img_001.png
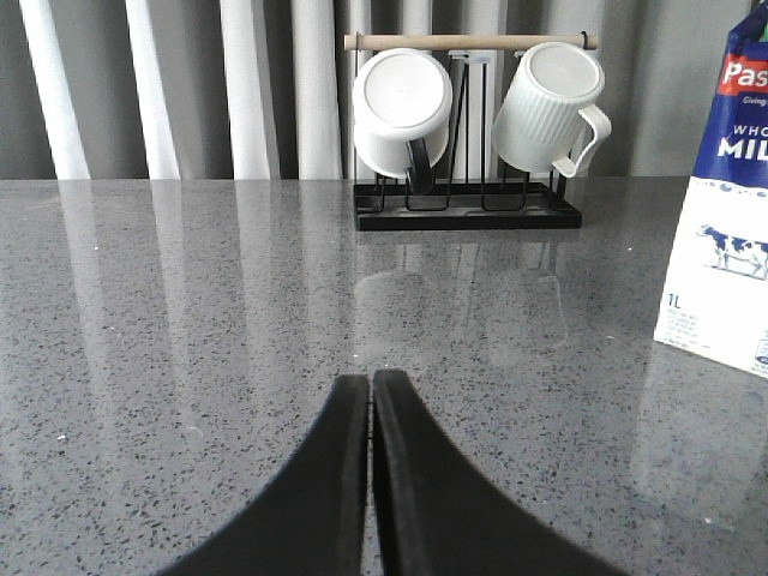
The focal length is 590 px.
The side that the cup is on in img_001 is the right.
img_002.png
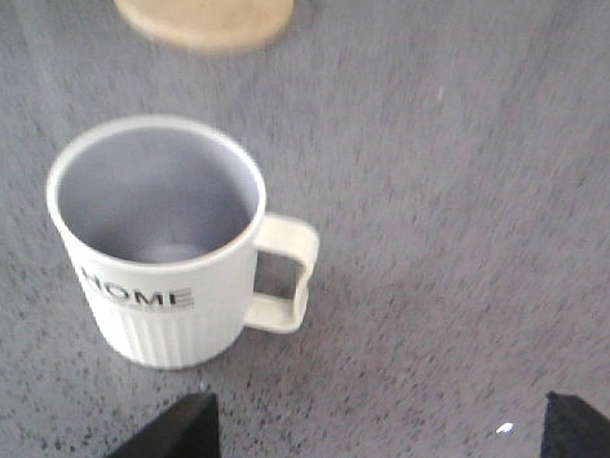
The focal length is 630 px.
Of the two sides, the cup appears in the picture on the left.
